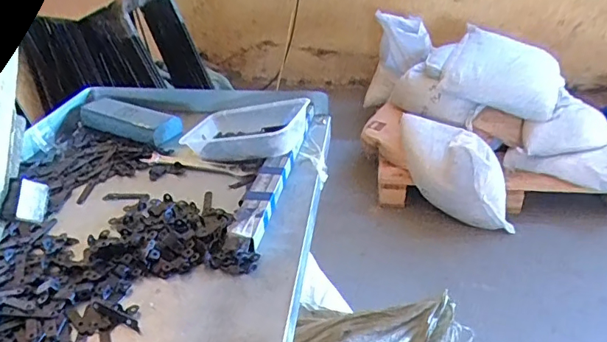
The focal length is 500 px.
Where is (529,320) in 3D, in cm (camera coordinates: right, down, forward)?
(69.9, 46.2, 153.4)

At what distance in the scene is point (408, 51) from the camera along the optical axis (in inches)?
90.79

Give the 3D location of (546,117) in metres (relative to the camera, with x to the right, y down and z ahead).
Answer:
(1.072, -0.235, 2.182)

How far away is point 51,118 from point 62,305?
398mm

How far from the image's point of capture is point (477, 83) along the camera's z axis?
2068mm

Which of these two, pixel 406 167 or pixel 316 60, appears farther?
pixel 316 60

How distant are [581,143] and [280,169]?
196.3 cm

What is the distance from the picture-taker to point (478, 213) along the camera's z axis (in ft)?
6.281

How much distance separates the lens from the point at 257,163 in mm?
641

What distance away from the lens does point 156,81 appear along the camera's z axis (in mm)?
1693

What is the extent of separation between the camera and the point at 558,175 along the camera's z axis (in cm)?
205.4

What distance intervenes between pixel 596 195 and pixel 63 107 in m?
2.006

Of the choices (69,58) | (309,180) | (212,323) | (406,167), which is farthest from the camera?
(406,167)

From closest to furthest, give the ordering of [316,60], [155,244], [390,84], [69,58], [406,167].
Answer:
[155,244]
[69,58]
[406,167]
[390,84]
[316,60]

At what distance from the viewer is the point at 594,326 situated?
1.526 metres

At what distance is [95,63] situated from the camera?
1.685m

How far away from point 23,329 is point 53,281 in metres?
0.054

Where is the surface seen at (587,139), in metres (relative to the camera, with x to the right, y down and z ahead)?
(1.242, -0.137, 2.167)

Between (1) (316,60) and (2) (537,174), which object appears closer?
(2) (537,174)

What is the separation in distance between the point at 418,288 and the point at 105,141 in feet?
4.311

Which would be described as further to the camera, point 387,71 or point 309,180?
point 387,71

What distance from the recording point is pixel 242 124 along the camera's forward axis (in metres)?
0.711

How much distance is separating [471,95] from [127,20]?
137.0 cm
